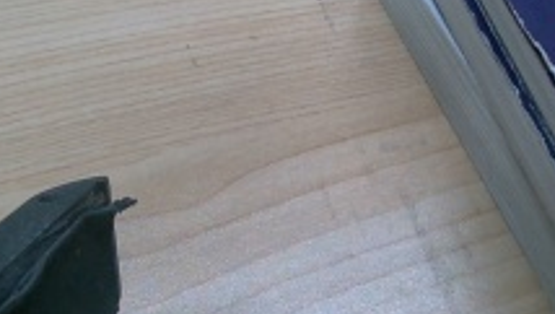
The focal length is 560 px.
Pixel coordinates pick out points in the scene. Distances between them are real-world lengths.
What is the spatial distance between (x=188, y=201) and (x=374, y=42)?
73 mm

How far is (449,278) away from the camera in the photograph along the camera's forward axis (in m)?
0.128

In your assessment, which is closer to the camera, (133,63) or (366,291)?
(366,291)

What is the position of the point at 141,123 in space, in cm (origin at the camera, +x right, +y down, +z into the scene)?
(-3.6, -0.9, 15.1)

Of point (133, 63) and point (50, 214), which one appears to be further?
point (133, 63)

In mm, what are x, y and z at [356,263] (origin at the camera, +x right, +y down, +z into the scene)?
(19, 25, 130)

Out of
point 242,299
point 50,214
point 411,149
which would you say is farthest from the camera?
point 411,149

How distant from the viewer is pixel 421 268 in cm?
13.0

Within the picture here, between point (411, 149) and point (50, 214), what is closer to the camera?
point (50, 214)

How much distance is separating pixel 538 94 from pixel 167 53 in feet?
0.327

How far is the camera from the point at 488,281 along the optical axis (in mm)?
128

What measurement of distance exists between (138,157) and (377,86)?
0.068m

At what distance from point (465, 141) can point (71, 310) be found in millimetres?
106

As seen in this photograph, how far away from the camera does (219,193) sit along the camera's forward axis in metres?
0.140

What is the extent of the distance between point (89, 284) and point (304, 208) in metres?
0.064

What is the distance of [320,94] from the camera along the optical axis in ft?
0.513

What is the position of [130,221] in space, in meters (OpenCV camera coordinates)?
(-0.035, 0.016, 0.136)

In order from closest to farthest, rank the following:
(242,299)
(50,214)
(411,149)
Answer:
(50,214) < (242,299) < (411,149)

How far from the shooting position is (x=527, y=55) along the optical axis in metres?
0.119

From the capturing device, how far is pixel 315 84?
0.519 feet

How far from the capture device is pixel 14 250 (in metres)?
0.070

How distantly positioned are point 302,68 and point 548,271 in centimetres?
8.3

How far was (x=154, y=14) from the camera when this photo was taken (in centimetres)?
17.2
